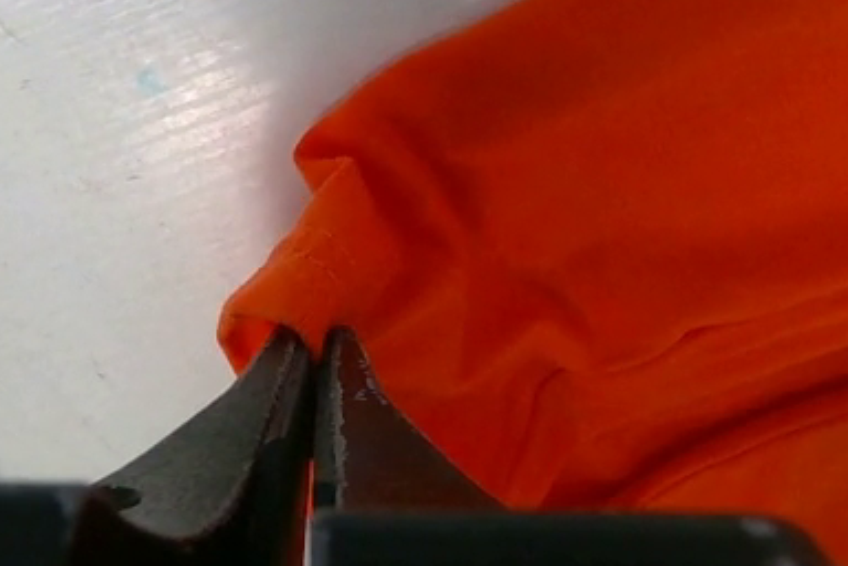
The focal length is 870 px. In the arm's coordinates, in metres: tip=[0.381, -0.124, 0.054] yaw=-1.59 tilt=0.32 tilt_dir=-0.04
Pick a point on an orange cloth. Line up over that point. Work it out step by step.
Orange cloth: at (698, 233)
Going straight down, the gripper lands at: (321, 311)
Error right in the picture ≈ 0.078 m
Error up in the picture ≈ -0.002 m
Picture right, in the arm's axes = (cos(yaw), sin(yaw)) = (cos(-1.59), sin(-1.59)) = (-0.019, -1.000)
Picture up, in the arm's axes = (-sin(yaw), cos(yaw)) = (1.000, -0.019)
Move = error right × picture right + error up × picture up = 0.078 × (-0.019, -1.000) + (-0.002) × (1.000, -0.019) = (-0.003, -0.078) m
Target = tip + move = (0.381, -0.124) + (-0.003, -0.078) = (0.378, -0.202) m
Distance to move = √((-0.003)² + (-0.078)²) = 0.078 m
Already lined up (within 0.02 m)? 0.078 ≥ 0.02, so no
